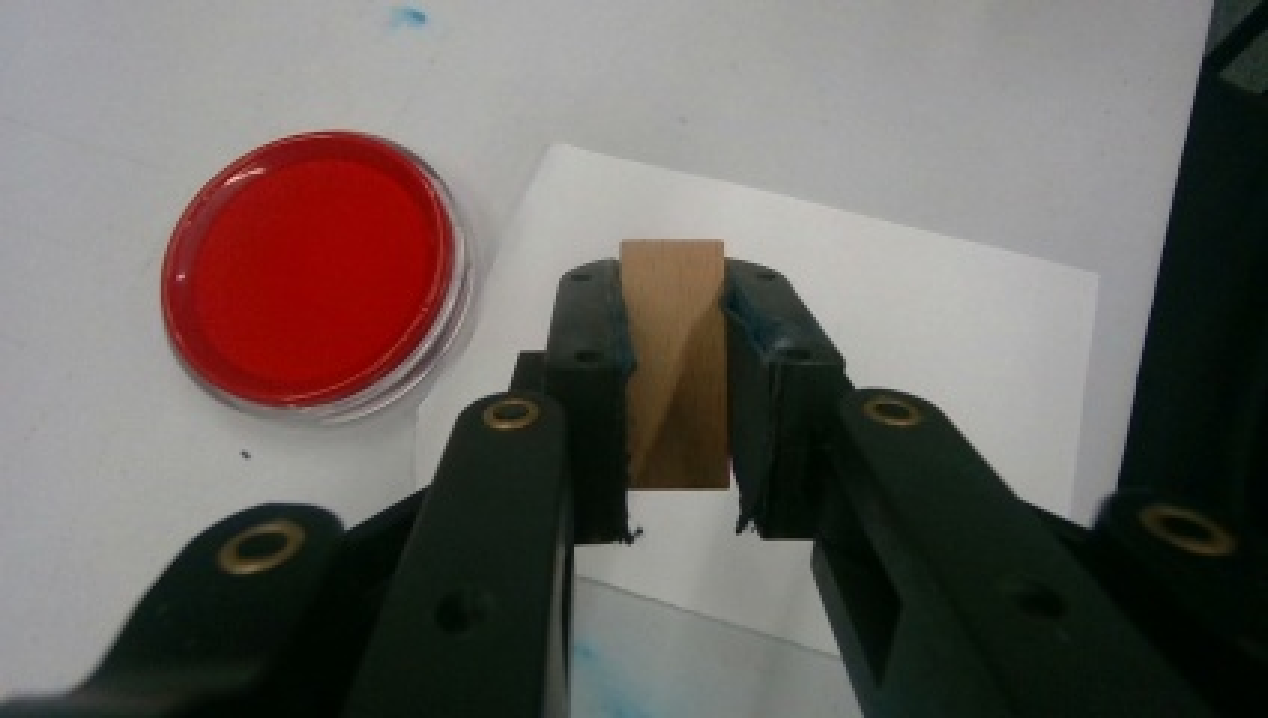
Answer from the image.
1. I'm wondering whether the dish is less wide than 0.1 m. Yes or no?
Yes
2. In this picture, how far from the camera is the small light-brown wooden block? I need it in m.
Seen from the camera, the small light-brown wooden block lies at a depth of 0.102 m.
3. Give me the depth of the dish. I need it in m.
The range from the camera to the dish is 0.166 m.
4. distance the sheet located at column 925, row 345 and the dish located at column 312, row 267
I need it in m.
distance from the sheet to the dish is roughly 0.158 m
